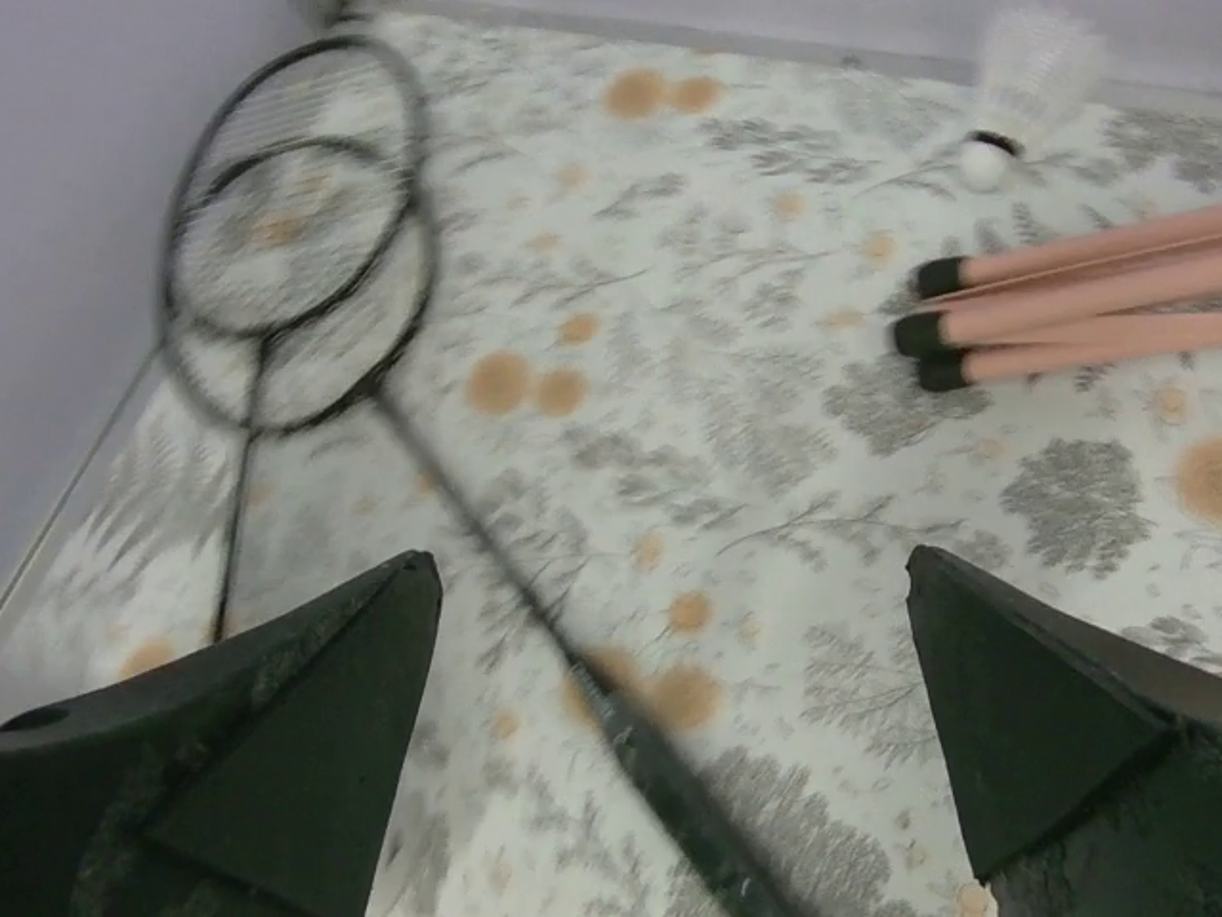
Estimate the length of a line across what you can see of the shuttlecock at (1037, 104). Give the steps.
Real size ≈ 4.9 cm
Opposite edges: (979, 92), (1076, 112)
Size in pixels = √((1076 − 979)² + (112 − 92)²) = 99 px
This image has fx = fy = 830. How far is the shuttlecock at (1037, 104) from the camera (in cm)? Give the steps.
Distance = focal length × real size ÷ size in pixels = 830 × 4.9 ÷ 99 = 41.1 cm
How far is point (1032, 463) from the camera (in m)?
0.37
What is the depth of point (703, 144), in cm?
48.2
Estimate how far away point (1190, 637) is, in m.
0.33
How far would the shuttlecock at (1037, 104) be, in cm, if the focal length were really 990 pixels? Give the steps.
Distance = focal length × real size ÷ size in pixels = 990 × 4.9 ÷ 99 = 49.0 cm
